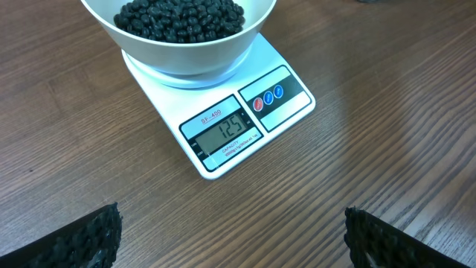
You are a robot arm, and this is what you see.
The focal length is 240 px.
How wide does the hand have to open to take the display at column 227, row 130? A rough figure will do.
20 mm
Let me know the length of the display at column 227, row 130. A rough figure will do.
51 mm
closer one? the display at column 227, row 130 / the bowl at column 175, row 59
The bowl
